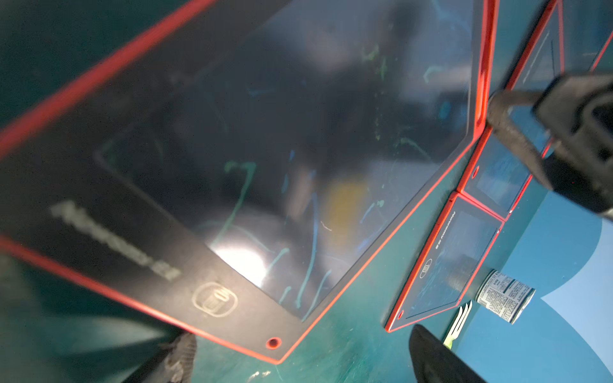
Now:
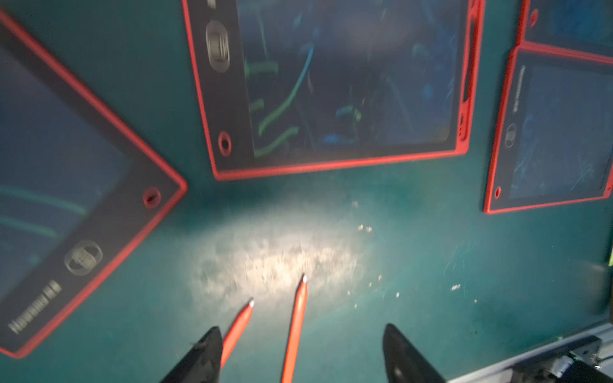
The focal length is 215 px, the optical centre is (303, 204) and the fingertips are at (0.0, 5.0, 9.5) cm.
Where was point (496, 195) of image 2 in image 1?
[399, 317]
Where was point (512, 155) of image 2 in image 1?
[420, 284]
